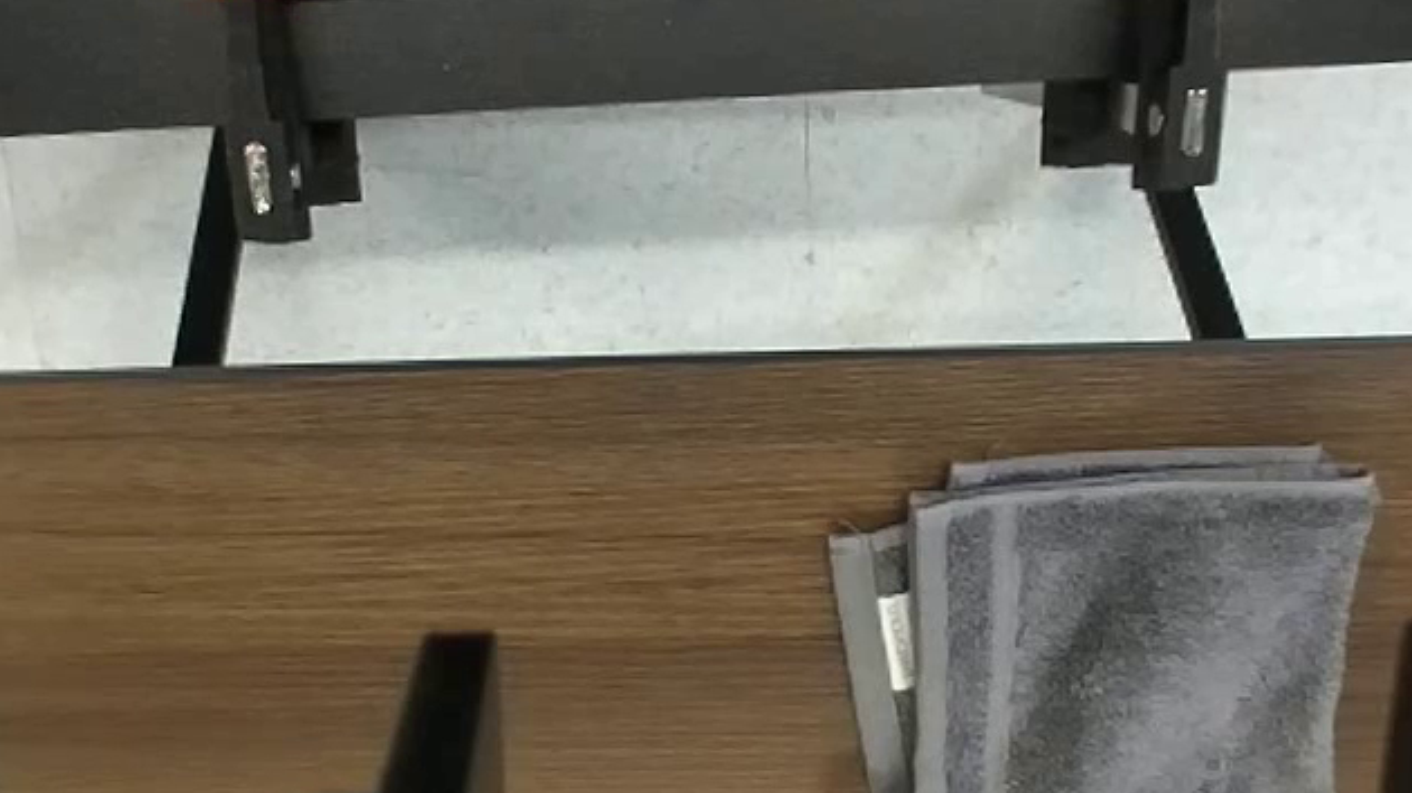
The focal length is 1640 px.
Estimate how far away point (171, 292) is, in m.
1.342
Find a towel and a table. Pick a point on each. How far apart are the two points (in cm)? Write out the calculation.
Towel: at (1146, 686), depth ≈ 60.0 cm
Table: at (655, 664), depth ≈ 63.1 cm
Gap in the image plane ≈ 18.0 cm
Depth gap = 63.1 - 60.0 = 3.1 cm
Straight-line distance = √(gap in the image plane² + depth gap²) = √(18.0² + 3.1²) = 18.3 cm
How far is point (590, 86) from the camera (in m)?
0.503
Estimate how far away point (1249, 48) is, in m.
0.513
